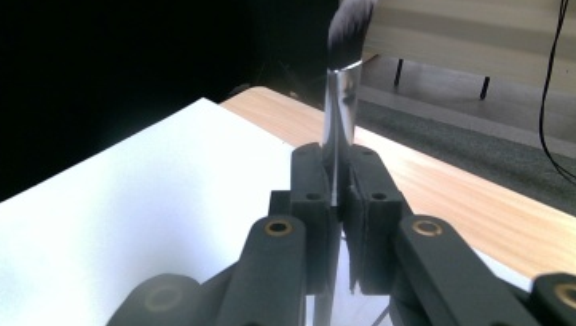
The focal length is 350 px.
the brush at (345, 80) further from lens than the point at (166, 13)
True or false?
false
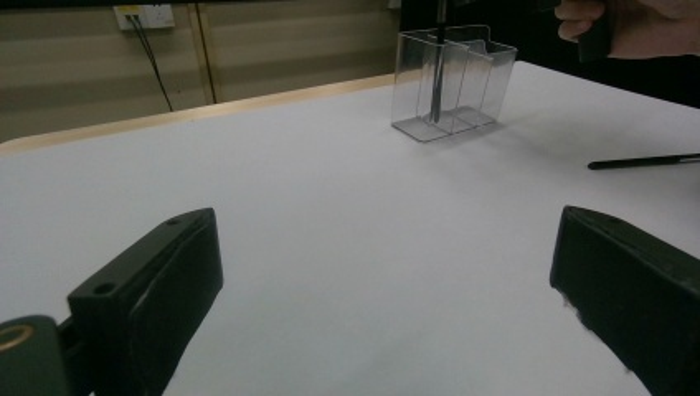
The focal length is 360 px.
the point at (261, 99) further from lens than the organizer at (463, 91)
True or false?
true
